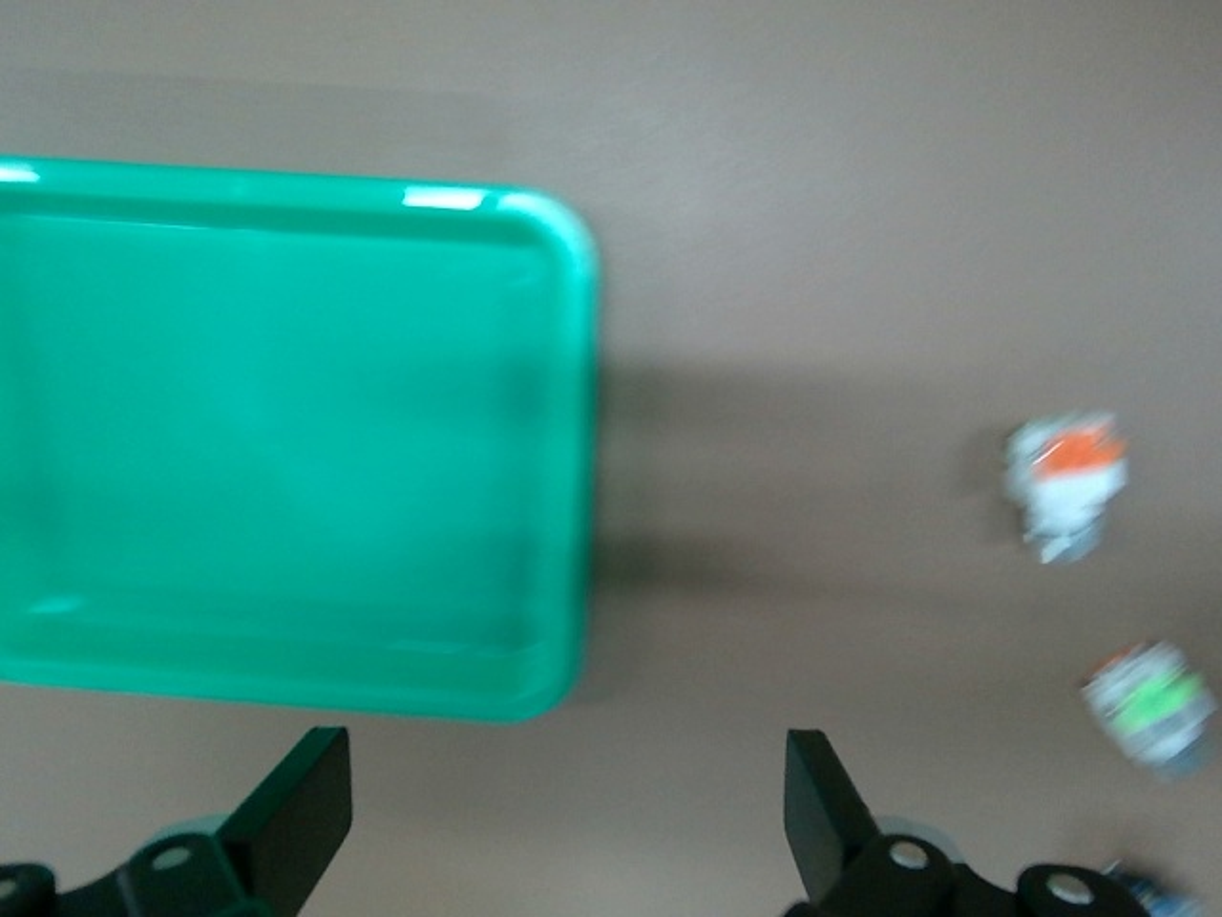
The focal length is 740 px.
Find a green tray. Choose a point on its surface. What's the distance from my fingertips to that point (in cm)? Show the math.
Where the fingertips would meet: pixel (570, 746), depth ~ 16.4 cm
Green tray: pixel (298, 396), depth ~ 37.4 cm
Forward = object depth - fingertip depth = 37.4 - 16.4 = 21.0 cm
Right of the fingertips ~ -15.1 cm
Down from the fingertips ~ -9.8 cm
Distance = sqrt(forward**2 + right**2 + down**2) = sqrt(21.0**2 + (-15.1)**2 + (-9.8)**2) = 27.7 cm
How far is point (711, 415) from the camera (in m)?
0.37
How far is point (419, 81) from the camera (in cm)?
33.4
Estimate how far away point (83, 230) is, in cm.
35.6
